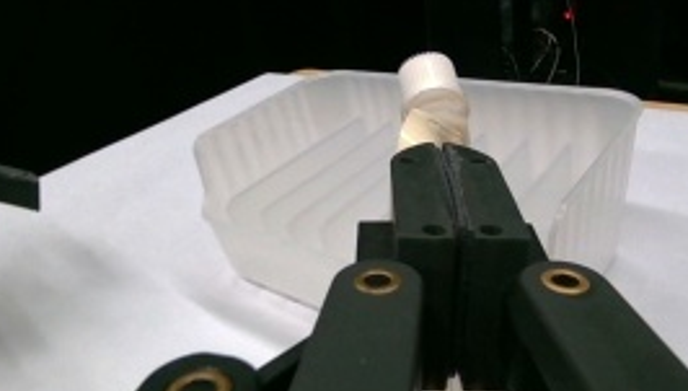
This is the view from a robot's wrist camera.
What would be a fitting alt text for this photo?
A black robotic gripper holds a small item near a translucent plastic tray on a white surface.
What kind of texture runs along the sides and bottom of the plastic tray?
Raised ridges
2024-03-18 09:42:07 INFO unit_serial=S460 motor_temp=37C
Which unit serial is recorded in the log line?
The unit serial recorded is S460.
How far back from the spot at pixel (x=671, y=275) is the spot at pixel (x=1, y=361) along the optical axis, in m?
0.066 meters
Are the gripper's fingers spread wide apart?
No, the fingers are closed together at their tips.
